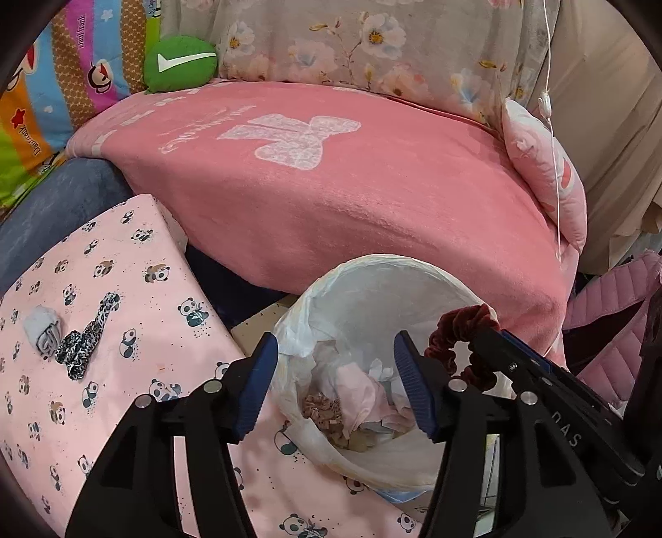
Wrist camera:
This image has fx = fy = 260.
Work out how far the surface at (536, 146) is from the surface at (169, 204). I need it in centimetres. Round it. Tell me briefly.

About 79 cm apart.

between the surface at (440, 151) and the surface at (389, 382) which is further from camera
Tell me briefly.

The surface at (440, 151) is farther.

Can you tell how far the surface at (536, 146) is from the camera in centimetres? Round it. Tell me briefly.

It's 37 cm away.

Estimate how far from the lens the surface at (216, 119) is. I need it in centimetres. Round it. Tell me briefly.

46 cm.

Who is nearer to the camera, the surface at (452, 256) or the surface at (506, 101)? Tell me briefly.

That's the surface at (452, 256).

